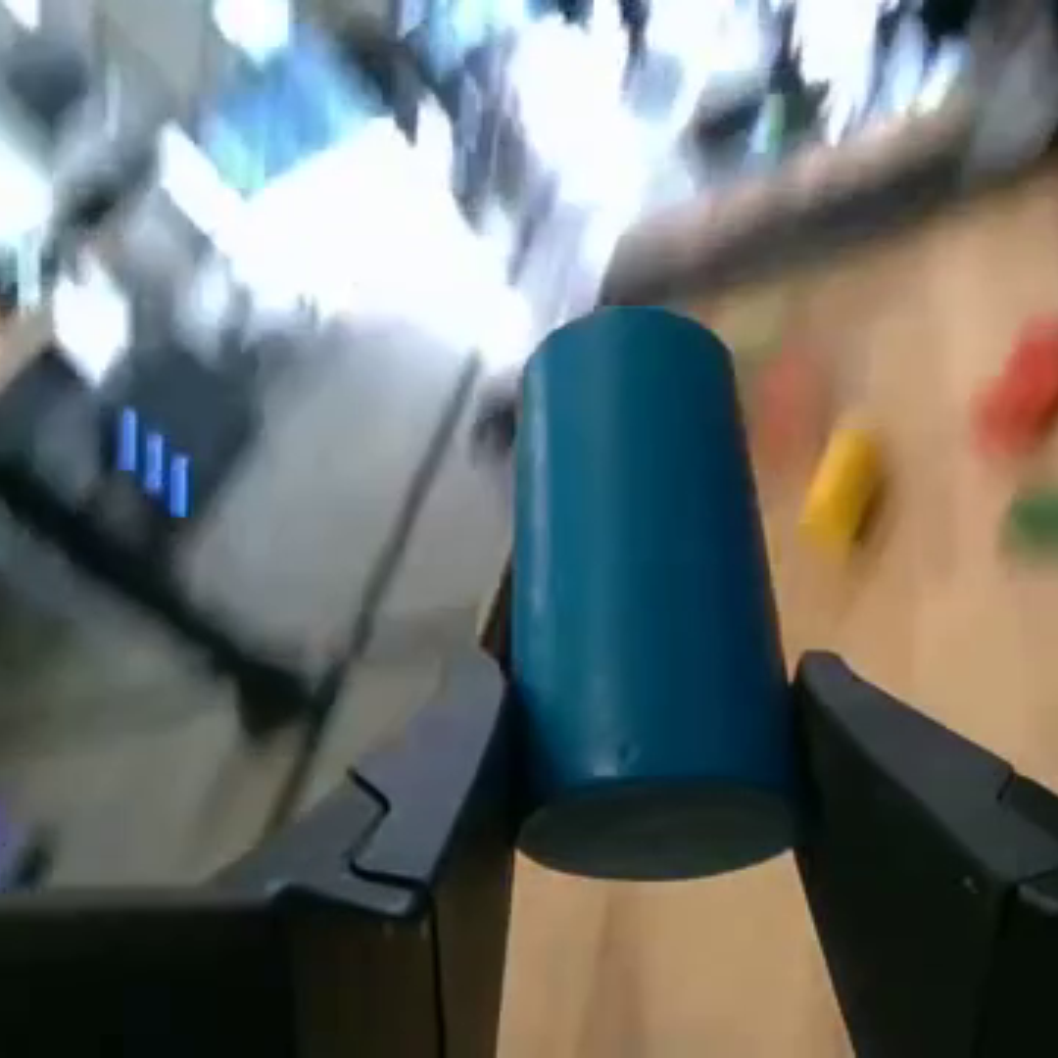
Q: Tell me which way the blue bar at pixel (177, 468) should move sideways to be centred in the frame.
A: right
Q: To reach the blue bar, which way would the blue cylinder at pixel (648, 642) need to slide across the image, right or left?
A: left
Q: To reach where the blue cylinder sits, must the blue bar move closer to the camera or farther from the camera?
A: closer
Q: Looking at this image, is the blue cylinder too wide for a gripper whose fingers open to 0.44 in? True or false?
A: True
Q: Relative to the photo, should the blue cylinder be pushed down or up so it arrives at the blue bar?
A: up
